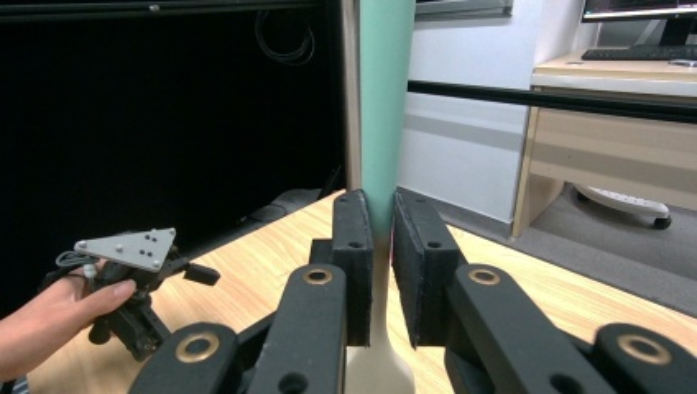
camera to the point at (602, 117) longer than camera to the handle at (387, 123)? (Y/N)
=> Y
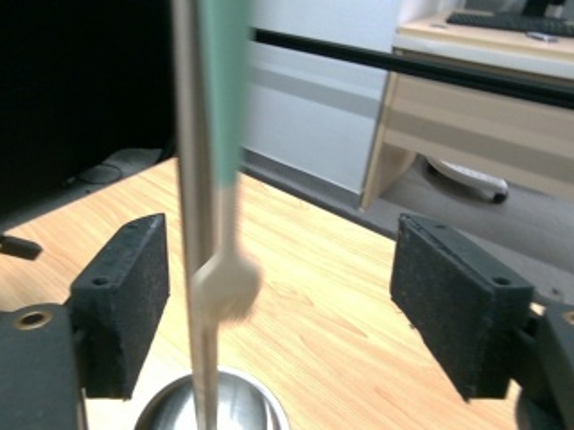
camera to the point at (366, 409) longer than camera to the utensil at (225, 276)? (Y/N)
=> Y
